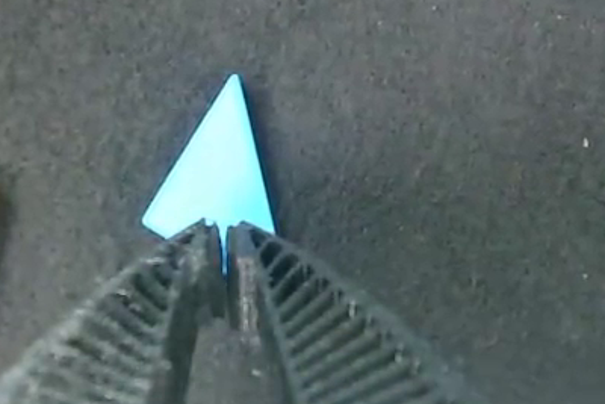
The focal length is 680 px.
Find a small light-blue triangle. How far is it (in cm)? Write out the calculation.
Location: (218, 167)
Edges: (185, 147), (268, 199)
Size in pixels = √((268 − 185)² + (199 − 147)²) = 98 px
True size ≈ 2.0 cm
Distance from the camera = focal length × true size ÷ size in pixels = 680 × 2.0 ÷ 98 = 13.9 cm
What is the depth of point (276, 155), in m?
0.145
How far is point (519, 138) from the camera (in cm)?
14.9
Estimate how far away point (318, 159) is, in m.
0.146
